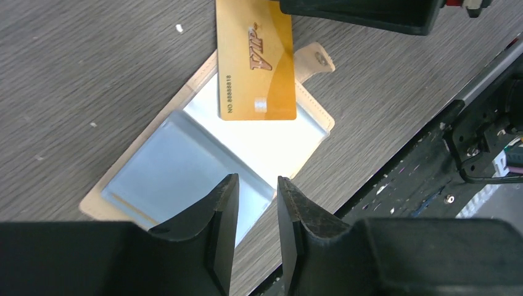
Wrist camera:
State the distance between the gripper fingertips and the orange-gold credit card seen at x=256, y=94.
6.4 cm
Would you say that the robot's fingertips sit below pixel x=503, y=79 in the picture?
yes
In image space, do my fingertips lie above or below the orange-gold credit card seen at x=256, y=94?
below
